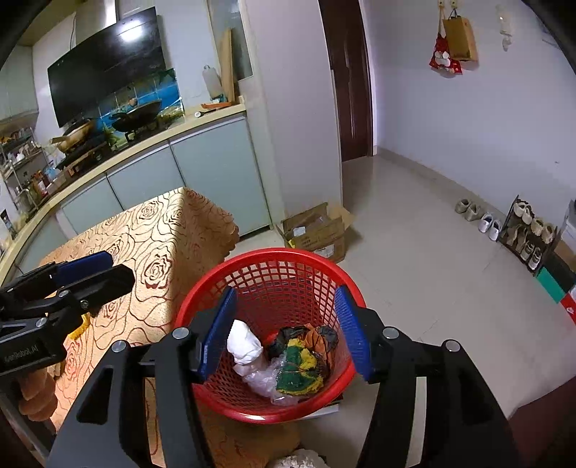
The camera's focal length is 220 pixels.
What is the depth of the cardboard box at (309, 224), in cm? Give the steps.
Physical size ≈ 27.6 cm
Endpoints: (288, 218), (343, 235)
Size in pixels = sqrt((343 - 288)^2 + (235 - 218)^2) = 58 px
Distance = focal length * physical size / size in pixels = 220 * 27.6 / 58 = 104.7 cm
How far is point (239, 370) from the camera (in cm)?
27.4
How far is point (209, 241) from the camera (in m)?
0.561
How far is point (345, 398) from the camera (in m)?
0.621
